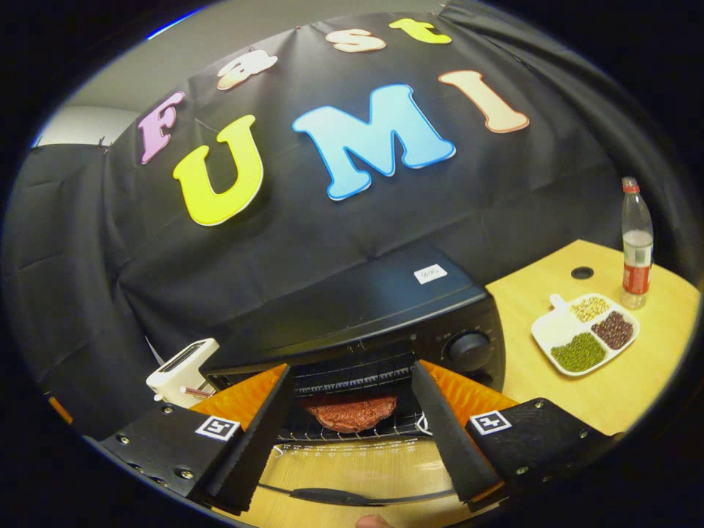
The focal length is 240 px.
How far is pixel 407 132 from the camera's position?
1.579 feet

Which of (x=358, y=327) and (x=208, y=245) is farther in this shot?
(x=208, y=245)

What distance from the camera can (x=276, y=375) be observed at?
5.03 inches

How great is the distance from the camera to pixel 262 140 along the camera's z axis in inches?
20.51

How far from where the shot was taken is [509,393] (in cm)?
20.5

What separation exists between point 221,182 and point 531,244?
84.6 centimetres

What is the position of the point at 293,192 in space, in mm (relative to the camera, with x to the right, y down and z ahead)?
(-140, -198, 540)

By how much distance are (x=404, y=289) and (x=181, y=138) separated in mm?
863

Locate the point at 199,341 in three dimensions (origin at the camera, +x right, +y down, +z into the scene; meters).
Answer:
(-0.373, 0.214, 0.465)

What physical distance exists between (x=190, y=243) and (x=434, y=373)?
2.401 feet

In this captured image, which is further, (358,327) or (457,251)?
(457,251)

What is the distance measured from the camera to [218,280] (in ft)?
2.027

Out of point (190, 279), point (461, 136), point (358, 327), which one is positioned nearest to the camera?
point (358, 327)

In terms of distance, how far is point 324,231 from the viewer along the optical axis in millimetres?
549

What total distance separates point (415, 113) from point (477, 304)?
561mm

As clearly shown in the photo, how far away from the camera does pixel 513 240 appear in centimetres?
48.9

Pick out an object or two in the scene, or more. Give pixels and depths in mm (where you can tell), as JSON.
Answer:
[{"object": "reddish meat patty", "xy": [350, 411]}, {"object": "plastic bottle", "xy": [635, 245]}, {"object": "oven knob", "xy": [470, 348], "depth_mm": 160}]

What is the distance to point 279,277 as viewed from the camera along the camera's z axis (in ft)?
1.924
